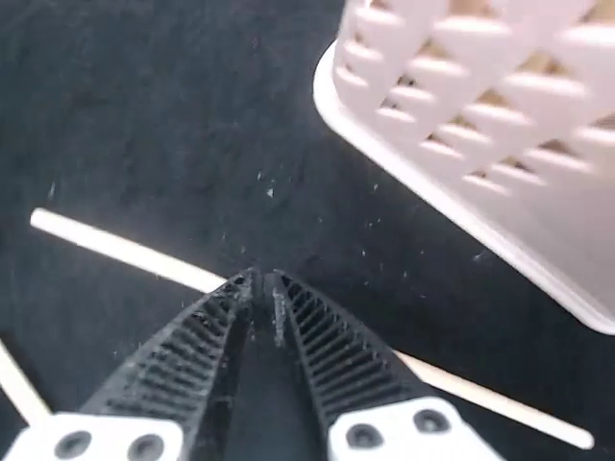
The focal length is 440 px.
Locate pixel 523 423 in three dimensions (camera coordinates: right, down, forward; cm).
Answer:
(7.4, 6.6, 14.6)

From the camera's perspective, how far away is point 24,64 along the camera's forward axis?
0.469 ft

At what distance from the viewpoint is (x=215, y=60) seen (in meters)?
0.15

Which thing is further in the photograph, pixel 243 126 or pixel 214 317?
pixel 243 126

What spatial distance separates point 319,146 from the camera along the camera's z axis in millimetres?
147

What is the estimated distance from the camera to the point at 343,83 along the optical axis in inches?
5.08

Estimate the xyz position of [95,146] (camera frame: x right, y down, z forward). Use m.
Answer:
(-0.067, -0.025, 0.142)

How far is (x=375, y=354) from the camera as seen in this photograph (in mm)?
96

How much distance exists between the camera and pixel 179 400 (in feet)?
0.28

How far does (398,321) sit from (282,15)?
11.1 cm

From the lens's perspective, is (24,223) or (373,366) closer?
(373,366)

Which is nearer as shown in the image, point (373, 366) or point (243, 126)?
point (373, 366)

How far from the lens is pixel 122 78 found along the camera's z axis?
145mm

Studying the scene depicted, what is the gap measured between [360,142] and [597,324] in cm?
9.9

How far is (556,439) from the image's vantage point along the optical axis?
5.77 inches

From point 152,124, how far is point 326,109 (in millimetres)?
58

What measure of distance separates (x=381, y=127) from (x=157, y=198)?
0.08 meters

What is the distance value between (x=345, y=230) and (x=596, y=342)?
3.69 inches

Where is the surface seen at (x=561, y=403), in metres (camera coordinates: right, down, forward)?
(0.087, 0.060, 0.147)

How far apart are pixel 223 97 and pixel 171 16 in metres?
0.03

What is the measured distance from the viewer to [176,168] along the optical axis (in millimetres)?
144
